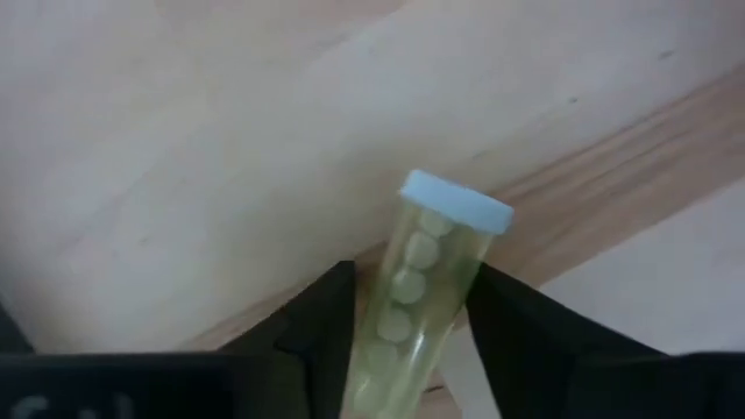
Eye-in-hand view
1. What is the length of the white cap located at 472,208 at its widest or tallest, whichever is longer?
0.03 meters end to end.
